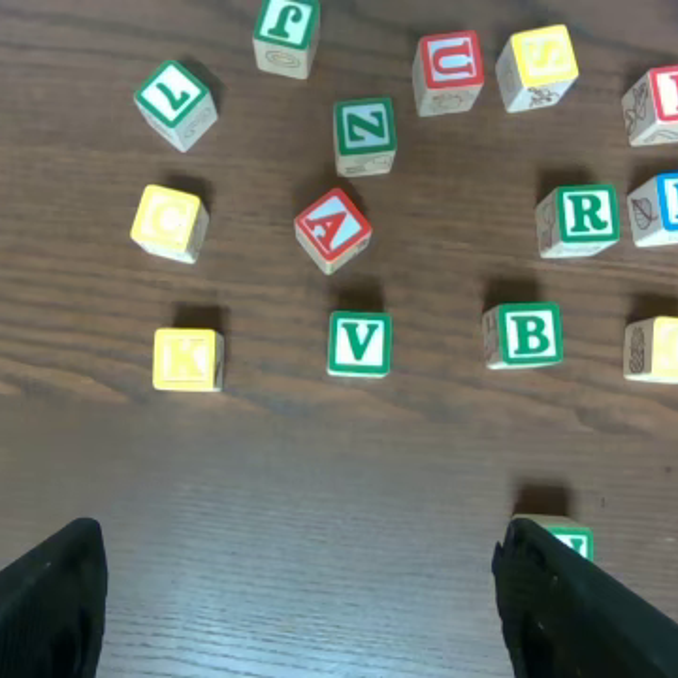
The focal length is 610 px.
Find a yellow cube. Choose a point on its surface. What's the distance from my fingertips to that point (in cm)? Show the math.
Where the fingertips would meet: pixel (290, 556), depth ≈ 9.5 cm
Yellow cube: pixel (189, 349), depth ≈ 30.4 cm
Ahead = object depth − fingertip depth = 30.4 − 9.5 = 20.9 cm
Right of the fingertips ≈ -5.2 cm
Down from the fingertips ≈ -2.9 cm
Total distance = √(ahead² + right² + down²) = √(20.9² + (-5.2)² + (-2.9)²) = 21.7 cm
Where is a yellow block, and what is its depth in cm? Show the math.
Location: (545, 55)
Edge pixels: (517, 62), (572, 51)
Span in the image = √((572 − 517)² + (62 − 51)²) = 56 px
Physical span ≈ 2.9 cm
Distance = focal length × physical span / span in the image = 610 × 2.9 / 56 = 31.6 cm
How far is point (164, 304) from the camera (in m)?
0.338
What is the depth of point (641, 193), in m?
0.320
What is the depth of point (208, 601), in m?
0.320
